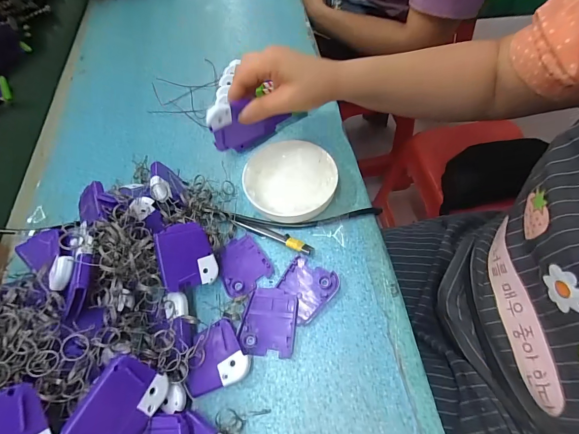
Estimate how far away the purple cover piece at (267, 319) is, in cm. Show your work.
Opposite edges: (264, 287), (264, 356)
Physical span parallel to the image plane ≈ 6.5 cm
Apparent span = 356 - 287 = 69 px
Focal length ≈ 310 px
Distance from the camera = focal length × physical span / apparent span = 310 × 6.5 / 69 = 29.2 cm
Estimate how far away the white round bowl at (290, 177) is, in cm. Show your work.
Opposite edges: (241, 182), (338, 182)
Physical span parallel to the image plane ≈ 11.4 cm
Apparent span = 338 - 241 = 97 px
Distance from the camera = focal length × physical span / apparent span = 310 × 11.4 / 97 = 36.4 cm
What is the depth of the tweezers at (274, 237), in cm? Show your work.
Opposite edges: (235, 218), (312, 252)
Physical span parallel to the image plane ≈ 9.2 cm
Apparent span = √((312 - 235)² + (252 - 218)²) = 84 px
Distance from the camera = focal length × physical span / apparent span = 310 × 9.2 / 84 = 34.0 cm
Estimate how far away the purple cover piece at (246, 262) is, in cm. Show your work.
Opposite edges: (224, 246), (256, 288)
Physical span parallel to the image plane ≈ 5.6 cm
Apparent span = √((256 - 224)² + (288 - 246)²) = 53 px
Distance from the camera = focal length × physical span / apparent span = 310 × 5.6 / 53 = 32.8 cm
